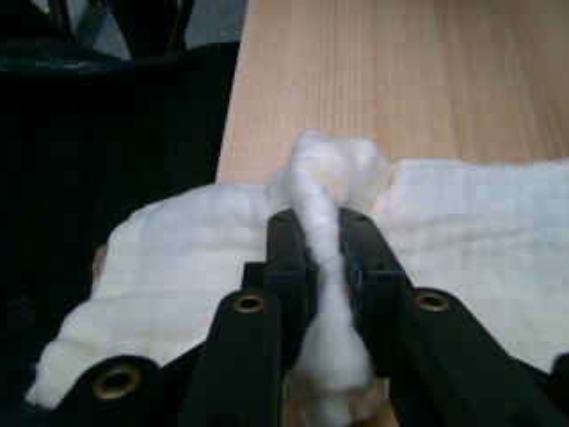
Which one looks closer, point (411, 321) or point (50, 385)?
point (411, 321)

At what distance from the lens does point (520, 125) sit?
128mm

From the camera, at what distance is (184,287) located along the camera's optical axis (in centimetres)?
9.1

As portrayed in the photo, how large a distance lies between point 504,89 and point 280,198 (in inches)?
3.76

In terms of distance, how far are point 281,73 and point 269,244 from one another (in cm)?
9.8

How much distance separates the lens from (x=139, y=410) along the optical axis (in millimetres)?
50

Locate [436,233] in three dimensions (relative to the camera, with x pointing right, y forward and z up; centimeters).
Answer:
(3.7, 9.4, -0.5)

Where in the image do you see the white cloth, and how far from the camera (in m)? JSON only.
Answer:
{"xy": [528, 241], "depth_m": 0.090}

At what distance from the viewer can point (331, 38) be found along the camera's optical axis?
0.521 feet

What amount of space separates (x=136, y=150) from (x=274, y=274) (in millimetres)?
173

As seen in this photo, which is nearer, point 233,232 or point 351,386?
point 351,386

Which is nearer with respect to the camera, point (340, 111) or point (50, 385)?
point (50, 385)

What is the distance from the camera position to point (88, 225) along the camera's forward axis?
188 millimetres

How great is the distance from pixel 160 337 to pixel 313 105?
0.320 feet

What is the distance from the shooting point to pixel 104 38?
4.122 feet

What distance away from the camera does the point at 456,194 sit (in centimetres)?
9.7

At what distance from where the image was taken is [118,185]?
203mm

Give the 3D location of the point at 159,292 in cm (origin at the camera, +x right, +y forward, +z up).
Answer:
(-2.9, 9.1, -1.9)
